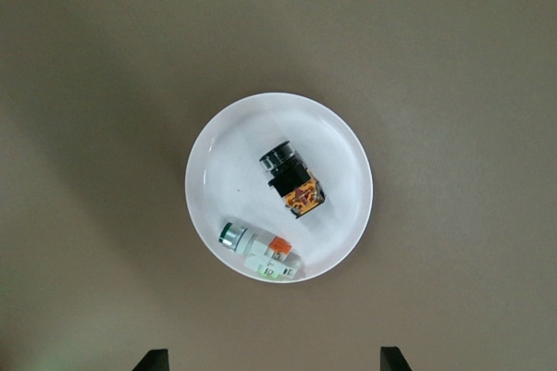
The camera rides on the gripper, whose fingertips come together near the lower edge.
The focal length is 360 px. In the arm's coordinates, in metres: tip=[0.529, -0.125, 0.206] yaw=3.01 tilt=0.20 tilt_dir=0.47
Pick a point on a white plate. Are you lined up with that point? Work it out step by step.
White plate: pixel (227, 190)
Where the gripper would land: (318, 236)
Gap right in the picture: about -0.095 m
Gap up in the picture: about 0.046 m
Picture right, in the arm's axes = (cos(yaw), sin(yaw)) = (cos(3.01), sin(3.01)) = (-0.991, 0.131)
Picture up, in the arm's axes = (-sin(yaw), cos(yaw)) = (-0.131, -0.991)
Move = gap right * picture right + gap up * picture up = -0.095 * (-0.991, 0.131) + 0.046 * (-0.131, -0.991) = (0.088, -0.058) m
Goal = tip + move = (0.529, -0.125) + (0.088, -0.058) = (0.617, -0.183) m
Distance to move = sqrt(0.088^2 + (-0.058)^2) = 0.105 m
Lined up (within 0.02 m)? 0.105 >= 0.02, so no
